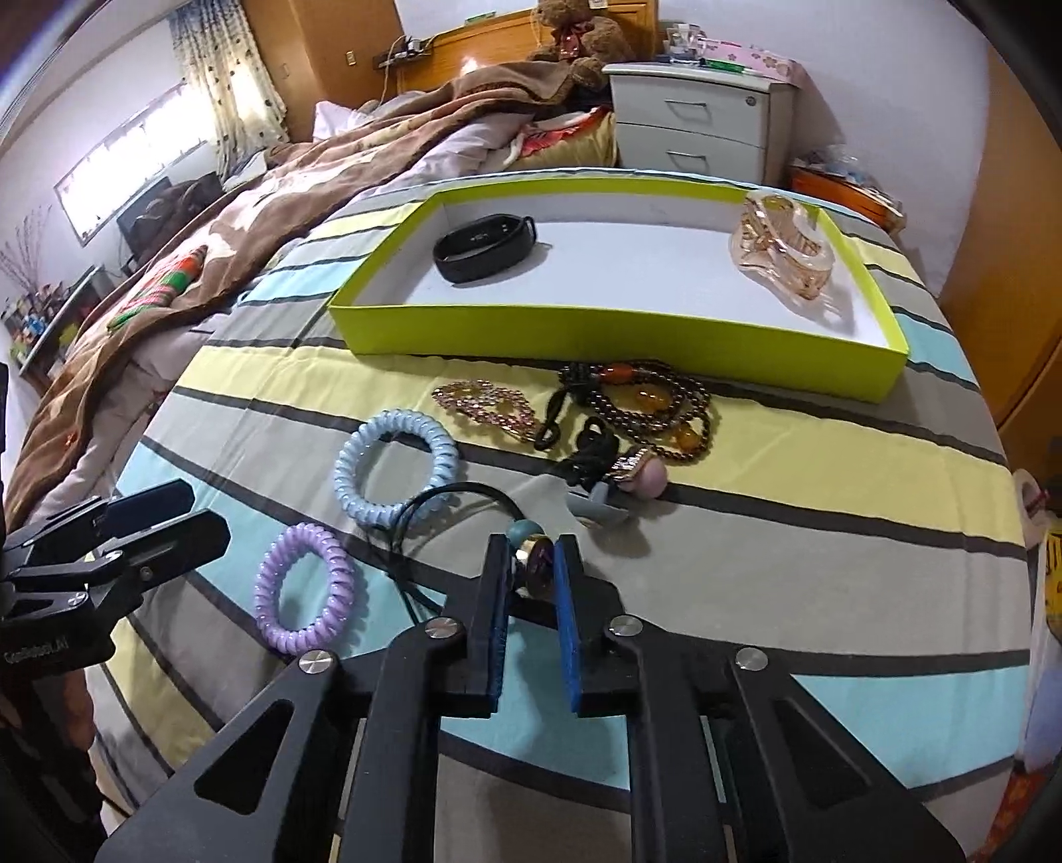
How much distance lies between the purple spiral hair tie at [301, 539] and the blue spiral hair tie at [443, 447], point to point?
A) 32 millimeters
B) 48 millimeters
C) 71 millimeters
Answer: C
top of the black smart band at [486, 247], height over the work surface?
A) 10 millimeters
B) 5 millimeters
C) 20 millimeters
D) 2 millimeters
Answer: C
